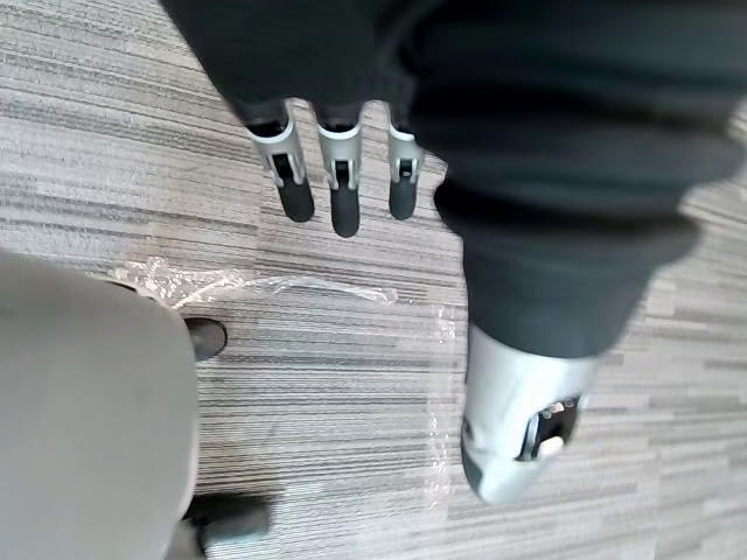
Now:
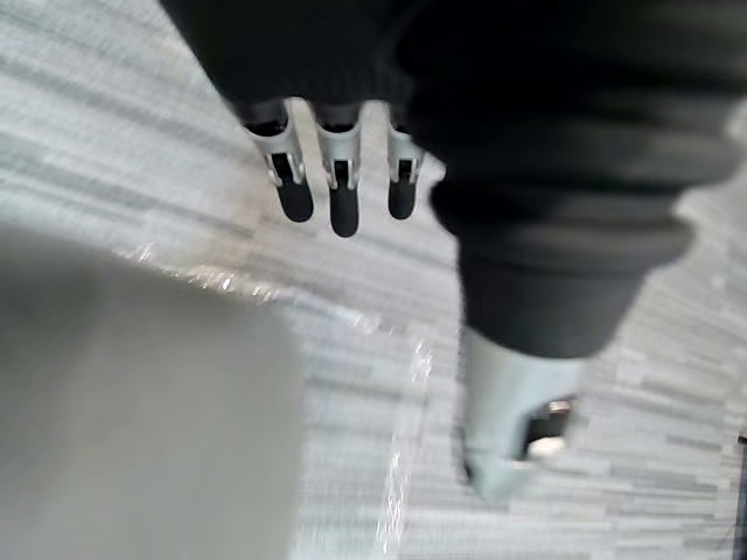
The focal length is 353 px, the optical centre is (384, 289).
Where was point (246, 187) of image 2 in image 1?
[240, 182]
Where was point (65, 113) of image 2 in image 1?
[48, 140]
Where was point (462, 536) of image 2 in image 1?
hidden
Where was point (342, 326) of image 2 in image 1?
[360, 303]
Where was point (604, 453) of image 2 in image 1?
[641, 387]
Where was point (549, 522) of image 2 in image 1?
[592, 460]
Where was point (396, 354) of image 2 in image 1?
[419, 323]
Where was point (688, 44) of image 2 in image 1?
on the gripper
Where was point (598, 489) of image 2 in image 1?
[638, 422]
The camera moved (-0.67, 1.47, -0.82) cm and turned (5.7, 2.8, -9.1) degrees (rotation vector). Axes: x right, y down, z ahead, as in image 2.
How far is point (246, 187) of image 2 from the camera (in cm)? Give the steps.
In image 1: (240, 182)
Lens distortion: small
Without the rotation = (240, 182) rotated by (-5.7, -2.8, 9.1) degrees = (240, 195)
Disparity in y = 195 − 187 = 8 px, too small to triangulate
Depth ≈ 56.3 cm
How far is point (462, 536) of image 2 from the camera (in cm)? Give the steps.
In image 1: hidden, so can't triangulate
Depth ≈ 68.5 cm
